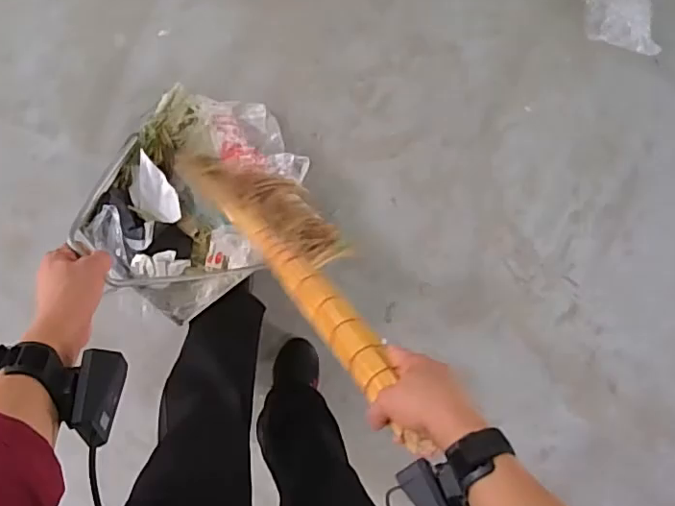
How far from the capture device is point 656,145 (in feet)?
4.035

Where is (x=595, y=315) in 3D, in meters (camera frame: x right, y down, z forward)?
(0.578, 0.124, 1.227)

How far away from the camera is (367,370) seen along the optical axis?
563 mm

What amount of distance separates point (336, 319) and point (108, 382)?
0.288 m

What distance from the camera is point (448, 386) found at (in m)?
0.464

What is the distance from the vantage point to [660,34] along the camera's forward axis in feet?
3.896

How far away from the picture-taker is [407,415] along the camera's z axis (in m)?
0.467

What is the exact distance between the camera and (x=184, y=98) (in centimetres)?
100.7

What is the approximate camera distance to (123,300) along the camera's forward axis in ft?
3.025

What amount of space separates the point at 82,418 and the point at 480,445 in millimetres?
287

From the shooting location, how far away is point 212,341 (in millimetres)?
902

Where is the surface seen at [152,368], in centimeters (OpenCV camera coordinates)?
(-33.3, 20.3, 101.3)

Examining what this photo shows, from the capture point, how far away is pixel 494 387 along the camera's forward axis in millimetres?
1217

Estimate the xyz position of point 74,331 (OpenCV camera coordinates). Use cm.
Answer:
(-20.8, 5.9, 43.4)

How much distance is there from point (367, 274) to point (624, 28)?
798mm
